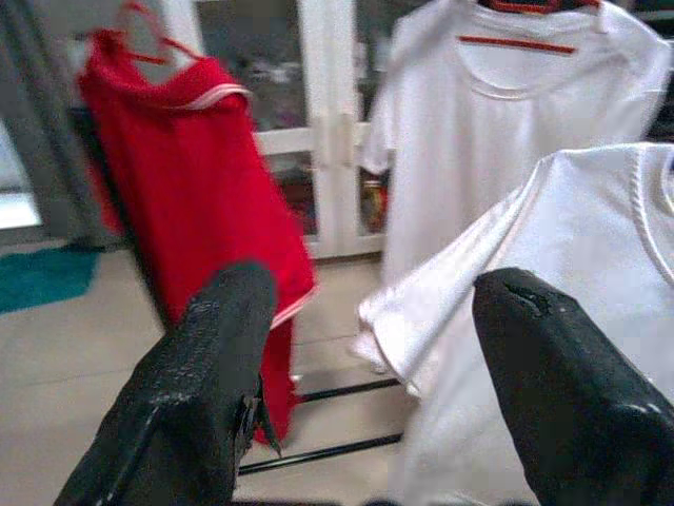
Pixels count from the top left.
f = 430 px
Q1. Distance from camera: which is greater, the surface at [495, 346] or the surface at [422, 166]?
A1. The surface at [422, 166].

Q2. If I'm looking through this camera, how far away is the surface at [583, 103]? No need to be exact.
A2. 56 centimetres.

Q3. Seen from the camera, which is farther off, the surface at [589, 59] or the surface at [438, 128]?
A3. The surface at [438, 128].

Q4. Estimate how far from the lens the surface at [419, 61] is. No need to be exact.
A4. 63 centimetres.

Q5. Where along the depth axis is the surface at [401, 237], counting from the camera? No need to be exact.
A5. 81 centimetres.

